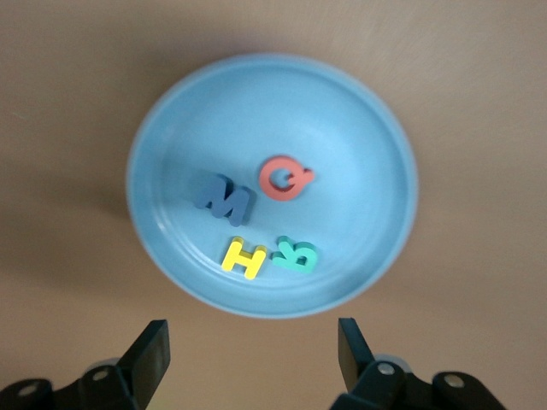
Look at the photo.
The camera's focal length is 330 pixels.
**Question:** Distance of the blue plate @ column 359, row 128 from the lens?
**Answer:** 21.6cm.

**Question:** How far laterally do the gripper fingers have to travel to be aligned with the blue plate @ column 359, row 128?
**Answer:** Right by 6.6cm.

**Question:** Tell me whether the hand should shift up or down, as the wrist camera sees it, to point at the blue plate @ column 359, row 128.
**Answer:** Up.

